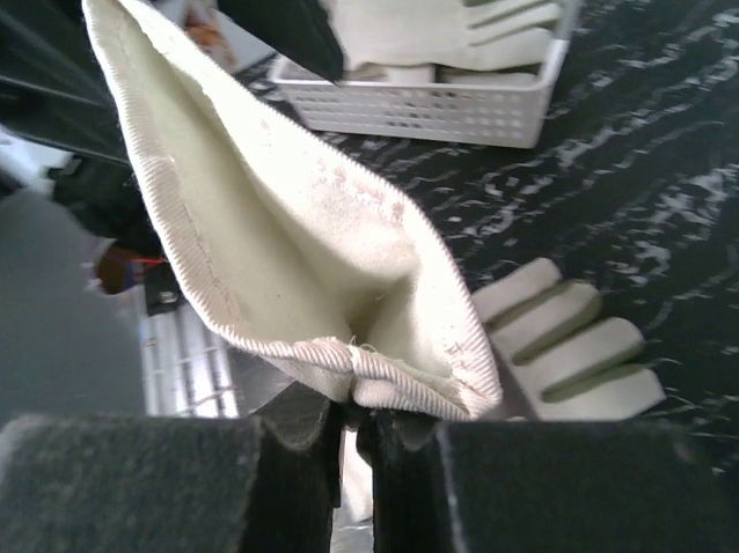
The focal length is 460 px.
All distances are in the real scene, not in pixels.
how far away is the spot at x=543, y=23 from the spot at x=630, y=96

About 11.4 centimetres apart.

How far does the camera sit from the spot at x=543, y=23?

The depth is 45.4 centimetres.

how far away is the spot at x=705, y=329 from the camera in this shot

Somewhere near 33.8 centimetres.

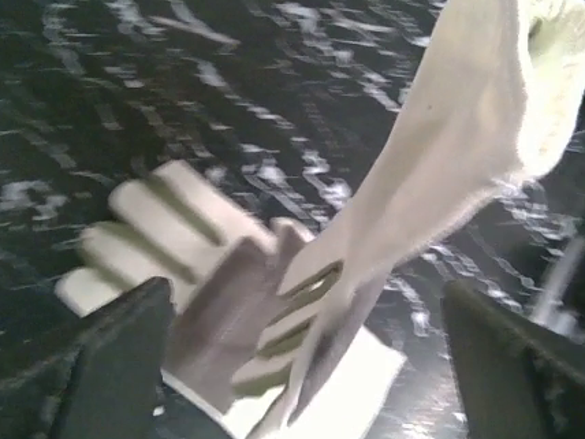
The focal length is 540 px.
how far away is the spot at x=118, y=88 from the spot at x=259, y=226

About 17.2 centimetres apart.

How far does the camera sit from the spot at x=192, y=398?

The depth is 38.4 centimetres.

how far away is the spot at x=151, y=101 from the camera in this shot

Somewhere near 46.8 centimetres.

